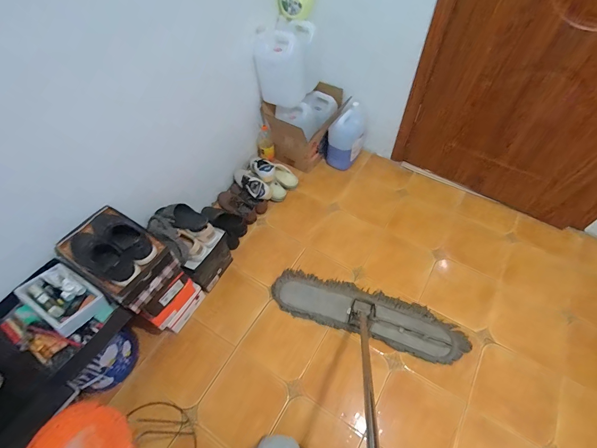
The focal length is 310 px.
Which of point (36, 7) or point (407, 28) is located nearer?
point (36, 7)

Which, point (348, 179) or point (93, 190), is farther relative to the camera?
point (348, 179)

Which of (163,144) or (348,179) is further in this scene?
(348,179)

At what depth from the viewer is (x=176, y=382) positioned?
1.26 m

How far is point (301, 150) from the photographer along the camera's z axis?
5.933 feet

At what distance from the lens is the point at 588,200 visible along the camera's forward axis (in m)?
1.44

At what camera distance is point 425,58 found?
1445 mm

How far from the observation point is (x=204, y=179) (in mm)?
1657

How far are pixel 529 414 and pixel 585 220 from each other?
0.97 meters

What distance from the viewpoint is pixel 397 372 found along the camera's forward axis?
1.27 metres

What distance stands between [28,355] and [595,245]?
2.35 metres

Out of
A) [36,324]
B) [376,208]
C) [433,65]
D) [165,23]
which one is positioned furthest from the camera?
[376,208]

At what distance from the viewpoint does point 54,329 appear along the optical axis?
0.94m

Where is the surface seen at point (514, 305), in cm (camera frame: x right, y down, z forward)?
(96.4, 36.2, 140.2)

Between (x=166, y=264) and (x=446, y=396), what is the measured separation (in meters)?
1.17

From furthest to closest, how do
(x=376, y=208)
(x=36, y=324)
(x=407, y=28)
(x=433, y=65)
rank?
(x=407, y=28) → (x=376, y=208) → (x=433, y=65) → (x=36, y=324)

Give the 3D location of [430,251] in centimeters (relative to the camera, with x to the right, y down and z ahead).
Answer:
(66.4, 14.1, 158.3)

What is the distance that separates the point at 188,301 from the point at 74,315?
17.00 inches

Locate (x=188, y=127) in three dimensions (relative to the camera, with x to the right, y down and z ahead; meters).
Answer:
(-0.500, -0.437, 1.428)

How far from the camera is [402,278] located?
1492 mm

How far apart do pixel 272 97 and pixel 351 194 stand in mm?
693

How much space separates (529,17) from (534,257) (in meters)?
1.02

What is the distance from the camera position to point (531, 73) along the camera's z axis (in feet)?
4.08
